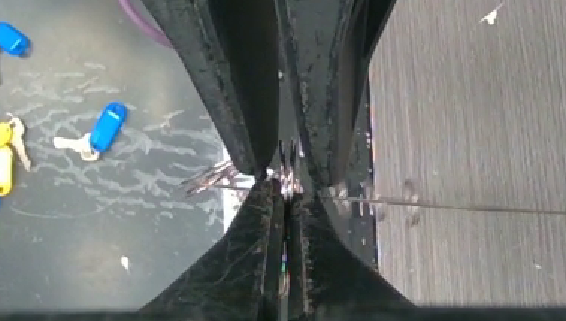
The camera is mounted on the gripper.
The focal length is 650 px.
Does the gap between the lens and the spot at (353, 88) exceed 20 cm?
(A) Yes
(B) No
B
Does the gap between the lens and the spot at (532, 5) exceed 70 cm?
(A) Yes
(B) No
B
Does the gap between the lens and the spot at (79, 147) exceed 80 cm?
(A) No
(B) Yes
A
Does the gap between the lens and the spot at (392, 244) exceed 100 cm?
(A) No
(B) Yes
A
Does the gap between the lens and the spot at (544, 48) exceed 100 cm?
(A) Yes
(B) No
B
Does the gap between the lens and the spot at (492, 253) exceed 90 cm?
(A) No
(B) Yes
A
